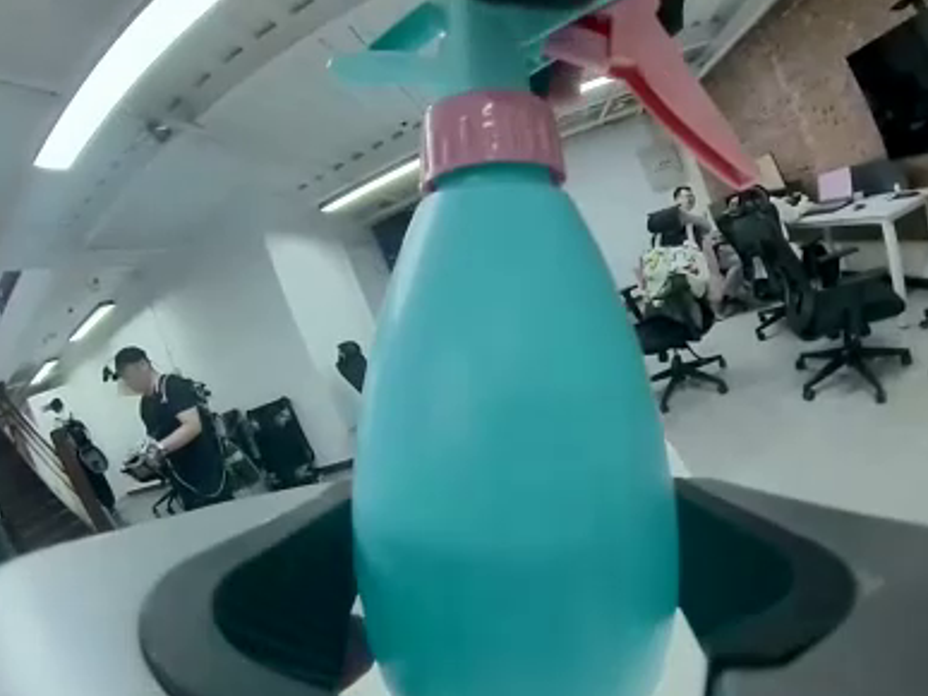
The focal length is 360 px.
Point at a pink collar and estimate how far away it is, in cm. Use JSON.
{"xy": [492, 140], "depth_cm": 6.8}
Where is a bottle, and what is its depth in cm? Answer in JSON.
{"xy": [514, 464], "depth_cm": 5.6}
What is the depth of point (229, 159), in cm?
258.3
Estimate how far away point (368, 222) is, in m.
5.417
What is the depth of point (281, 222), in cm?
354.5
